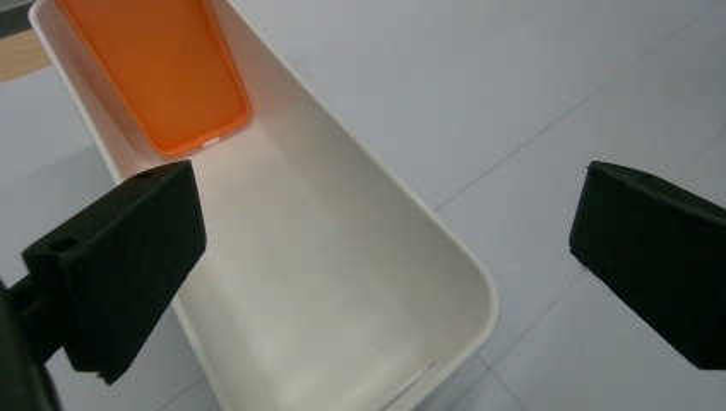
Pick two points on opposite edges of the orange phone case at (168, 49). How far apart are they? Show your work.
True size: about 7.6 cm
Edges: (113, 87), (213, 20)
Size in pixels = sqrt((213 - 113)^2 + (87 - 20)^2) = 120 px
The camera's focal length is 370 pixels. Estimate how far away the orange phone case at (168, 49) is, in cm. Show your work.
Distance from the camera = focal length * true size / size in pixels = 370 * 7.6 / 120 = 23.4 cm
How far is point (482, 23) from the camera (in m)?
0.370
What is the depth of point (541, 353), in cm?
21.2
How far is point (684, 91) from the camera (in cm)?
33.3
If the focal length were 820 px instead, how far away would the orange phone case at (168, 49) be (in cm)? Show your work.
Distance from the camera = focal length * true size / size in pixels = 820 * 7.6 / 120 = 51.9 cm
